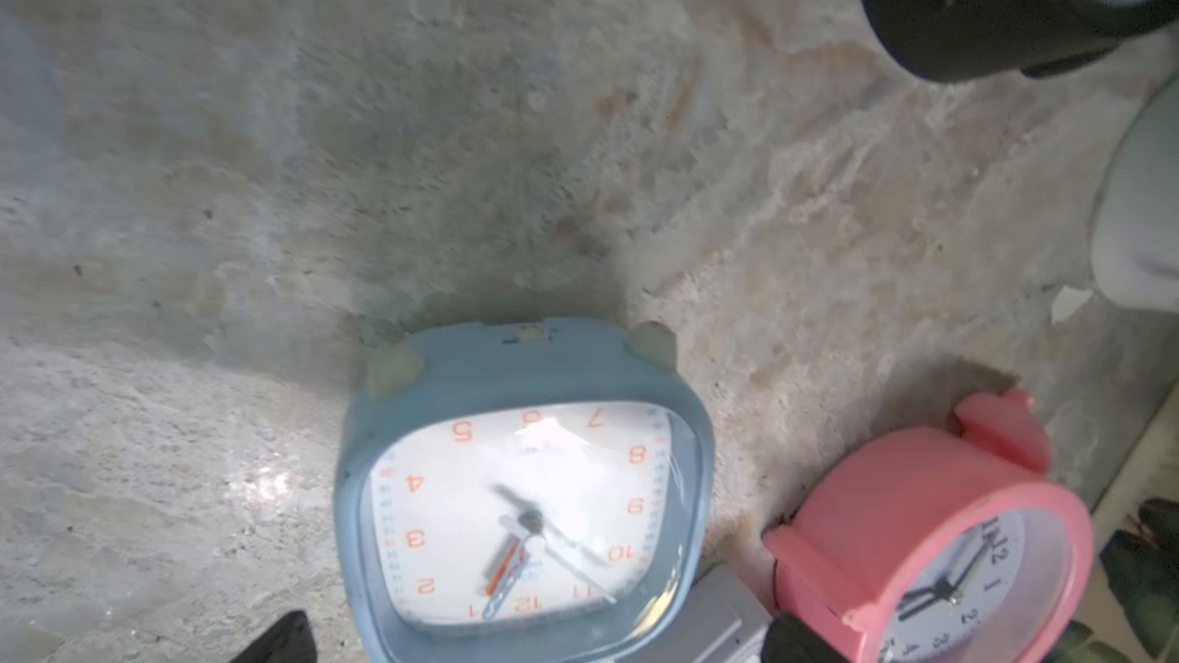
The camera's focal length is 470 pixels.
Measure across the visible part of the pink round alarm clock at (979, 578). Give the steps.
Physical size: about 11.3 cm
Endpoints: (857, 451), (1048, 650)
Size in pixels = sqrt((1048 - 857)^2 + (650 - 451)^2) = 276 px
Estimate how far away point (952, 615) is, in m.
0.20
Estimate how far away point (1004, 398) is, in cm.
19.1
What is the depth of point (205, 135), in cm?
11.1
